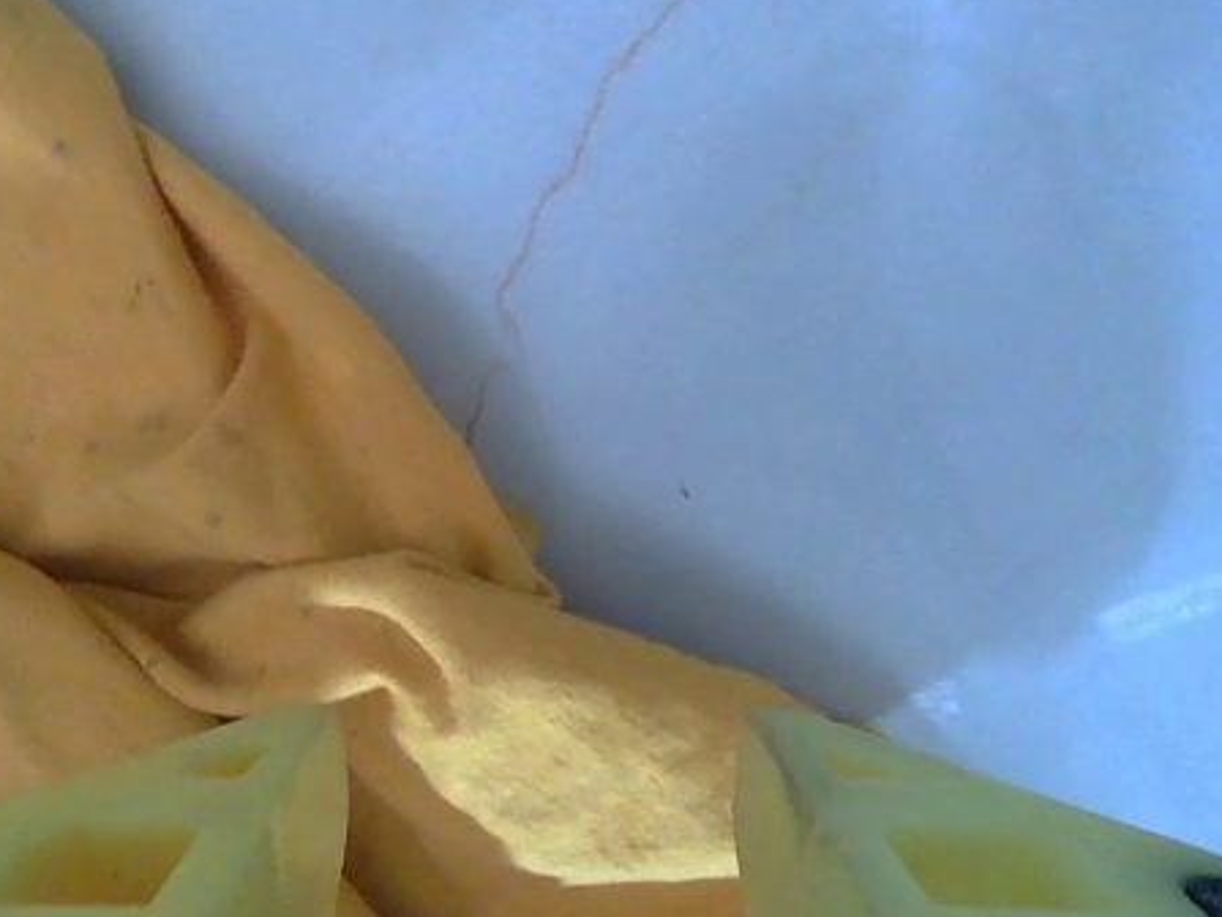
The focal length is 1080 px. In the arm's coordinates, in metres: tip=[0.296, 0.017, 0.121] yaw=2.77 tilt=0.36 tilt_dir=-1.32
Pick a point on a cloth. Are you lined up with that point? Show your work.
Cloth: at (50, 484)
Spot straight below the gripper: (665, 457)
Error right in the picture ~ -0.116 m
Error up in the picture ~ -0.008 m
Picture right, in the arm's axes = (cos(yaw), sin(yaw)) = (cos(2.77), sin(2.77)) = (-0.932, 0.363)
Picture up, in the arm's axes = (-sin(yaw), cos(yaw)) = (-0.363, -0.932)
Move = error right * picture right + error up * picture up = -0.116 * (-0.932, 0.363) + (-0.008) * (-0.363, -0.932) = (0.111, -0.035) m
New position = tip + move = (0.296, 0.017) + (0.111, -0.035) = (0.407, -0.018) m
Length of the move = sqrt(0.111**2 + (-0.035)**2) = 0.116 m
Lined up (within 0.02 m)? 0.116 >= 0.02, so no
